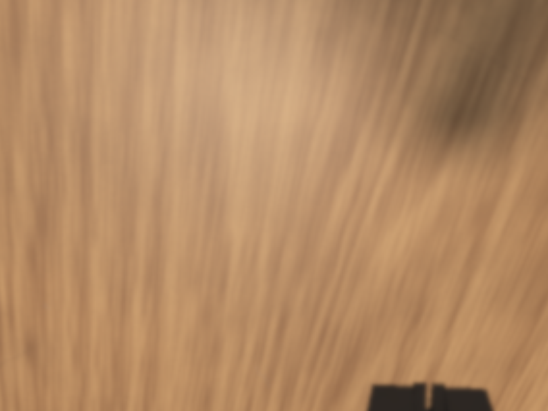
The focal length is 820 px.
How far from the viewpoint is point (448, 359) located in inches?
7.80

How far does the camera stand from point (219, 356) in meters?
0.20

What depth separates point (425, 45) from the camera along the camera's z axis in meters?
0.15

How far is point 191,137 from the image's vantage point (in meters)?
0.17

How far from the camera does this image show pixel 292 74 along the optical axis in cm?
15.7
